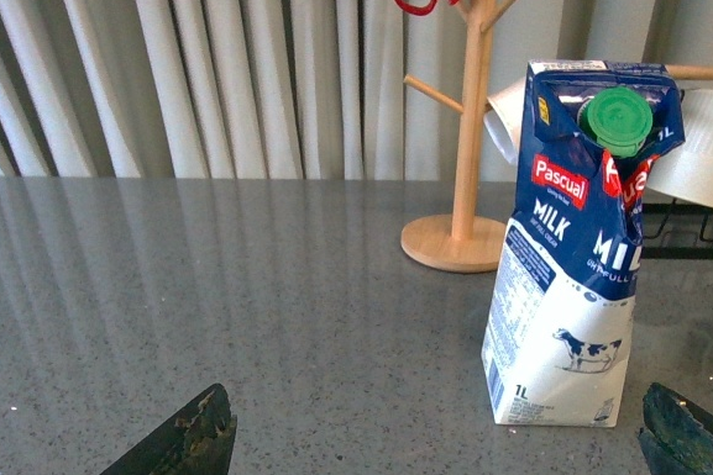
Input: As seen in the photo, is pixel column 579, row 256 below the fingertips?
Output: no
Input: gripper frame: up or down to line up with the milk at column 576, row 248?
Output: down
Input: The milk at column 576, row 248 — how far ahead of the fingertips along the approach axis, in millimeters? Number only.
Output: 141
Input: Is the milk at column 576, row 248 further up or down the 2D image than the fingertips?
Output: up
